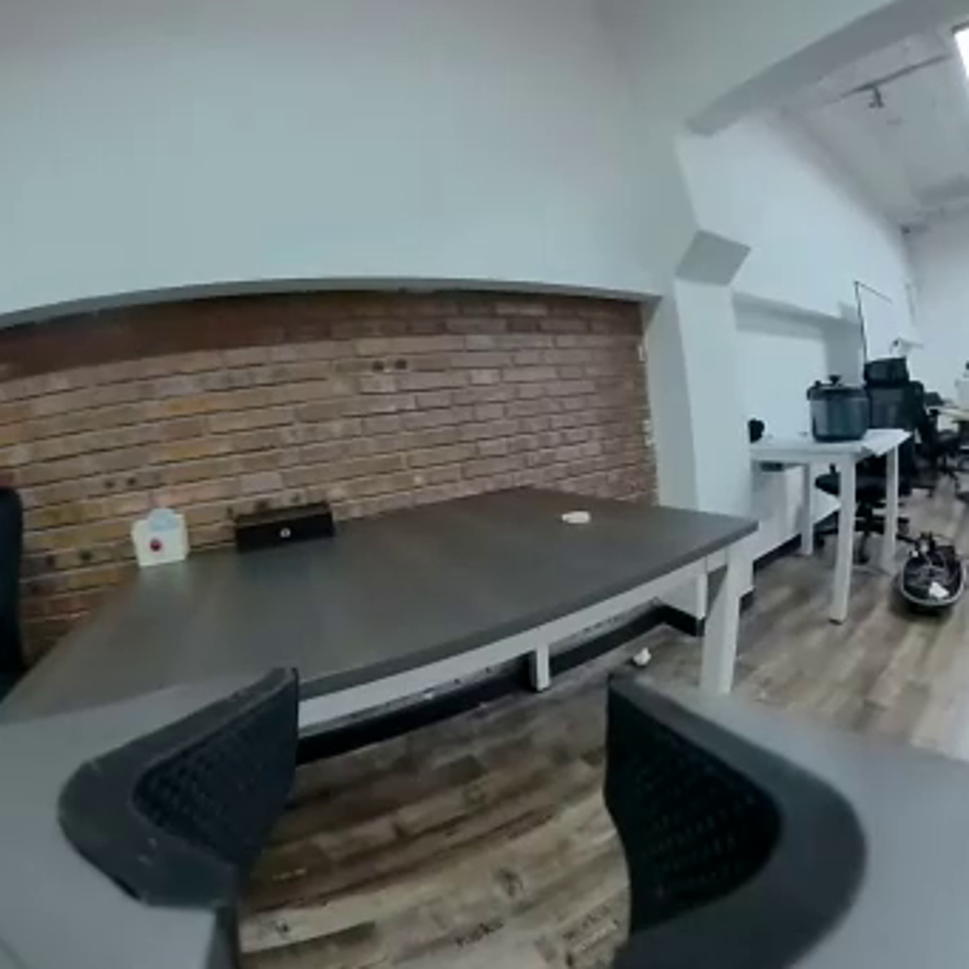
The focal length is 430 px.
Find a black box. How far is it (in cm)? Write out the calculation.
Position in the image: (277, 524)
Opposite edges: (234, 534), (332, 516)
Span in pixels = sqrt((332 - 234)**2 + (534 - 516)**2) = 100 px
Real span ~ 24.9 cm
Distance from the camera = focal length * real span / span in pixels = 430 * 24.9 / 100 = 107.1 cm
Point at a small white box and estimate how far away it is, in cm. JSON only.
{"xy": [163, 529], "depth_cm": 95.4}
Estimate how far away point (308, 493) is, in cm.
119.7
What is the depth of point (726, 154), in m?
1.447
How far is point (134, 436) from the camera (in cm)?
101.3
